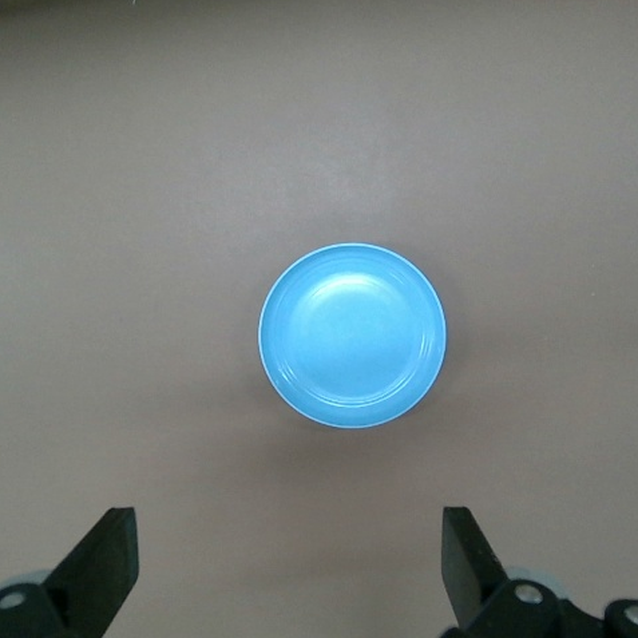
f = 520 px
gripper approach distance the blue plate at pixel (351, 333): 0.405 metres
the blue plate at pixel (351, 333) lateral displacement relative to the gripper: 0.039 metres right
